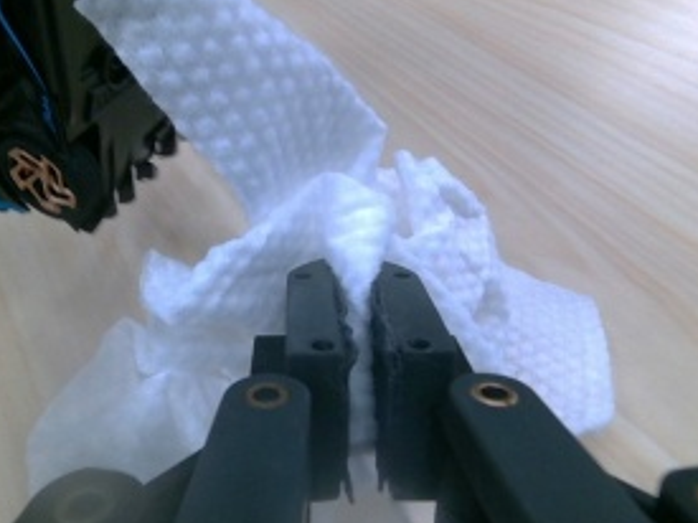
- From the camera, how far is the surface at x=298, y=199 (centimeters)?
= 10.5
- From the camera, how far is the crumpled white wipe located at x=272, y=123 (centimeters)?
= 9.9
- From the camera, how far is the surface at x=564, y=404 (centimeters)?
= 10.8
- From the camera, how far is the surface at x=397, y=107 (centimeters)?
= 22.3
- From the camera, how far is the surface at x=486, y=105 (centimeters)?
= 22.0
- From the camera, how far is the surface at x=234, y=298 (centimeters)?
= 9.7
